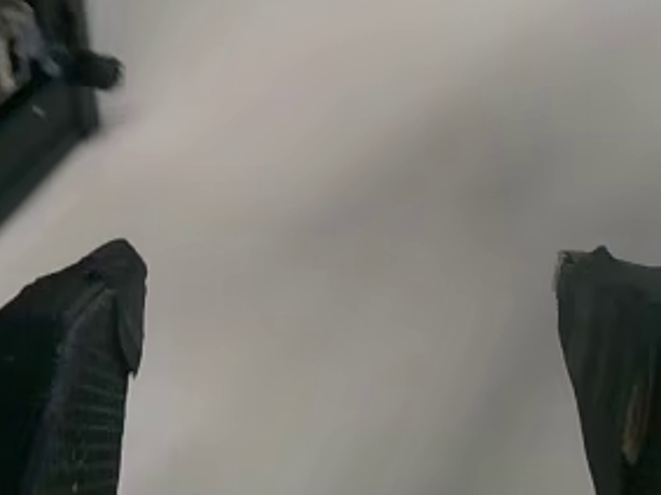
(1) Where along the depth axis is pixel x=43, y=120, counting from the camera?
Solution: 22.6 cm.
(2) Where along the depth axis is pixel x=61, y=31, counting from the camera?
Solution: 22.2 cm.
(3) Where along the depth axis is pixel x=110, y=176, counting from the camera?
Solution: 23.7 cm.
(4) Where along the depth axis is pixel x=288, y=428, counting from the camera?
Solution: 18.1 cm.
(5) Where along the depth axis is pixel x=335, y=365, counting from the camera?
Solution: 19.3 cm.
(6) Where along the depth axis is pixel x=346, y=386, counting from the camera?
Solution: 18.9 cm.
(7) Distance of pixel x=110, y=176 relative to pixel x=61, y=31?
Solution: 3.9 cm.
(8) Report the depth value at pixel x=641, y=274.
Solution: 9.3 cm.
